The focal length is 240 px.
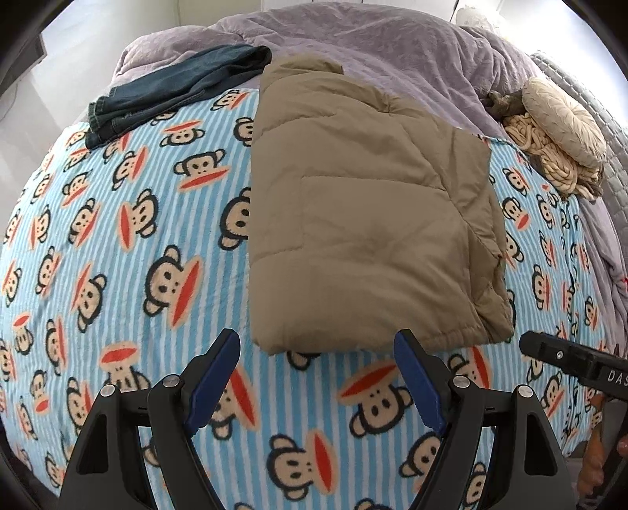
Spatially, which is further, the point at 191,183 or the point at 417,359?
the point at 191,183

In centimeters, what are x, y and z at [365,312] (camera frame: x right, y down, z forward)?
(3.3, 3.0, 16.0)

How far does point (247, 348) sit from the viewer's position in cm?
22.1

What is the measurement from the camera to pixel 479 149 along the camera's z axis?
0.201 m

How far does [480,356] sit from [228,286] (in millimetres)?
317

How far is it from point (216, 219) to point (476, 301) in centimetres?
29.4

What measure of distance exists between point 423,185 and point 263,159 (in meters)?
0.145

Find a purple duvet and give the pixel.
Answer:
[392,42]

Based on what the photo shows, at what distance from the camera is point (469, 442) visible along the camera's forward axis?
0.145 ft

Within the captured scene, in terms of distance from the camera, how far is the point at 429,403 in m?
0.070

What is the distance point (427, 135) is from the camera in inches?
8.01

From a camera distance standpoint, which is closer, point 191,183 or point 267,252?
point 267,252

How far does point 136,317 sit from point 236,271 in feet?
0.429

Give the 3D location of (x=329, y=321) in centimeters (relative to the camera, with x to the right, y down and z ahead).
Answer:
(0.9, 3.6, 15.9)

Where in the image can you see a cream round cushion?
(561, 122)

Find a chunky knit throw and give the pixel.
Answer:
(546, 157)

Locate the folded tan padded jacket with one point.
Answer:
(365,219)

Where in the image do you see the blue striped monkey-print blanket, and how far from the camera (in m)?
(130, 251), 0.233 m

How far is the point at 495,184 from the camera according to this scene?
1.261ft

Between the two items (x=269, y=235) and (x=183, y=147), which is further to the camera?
(x=183, y=147)

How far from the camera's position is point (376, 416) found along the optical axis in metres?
0.210

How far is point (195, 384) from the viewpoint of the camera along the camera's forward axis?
71 mm
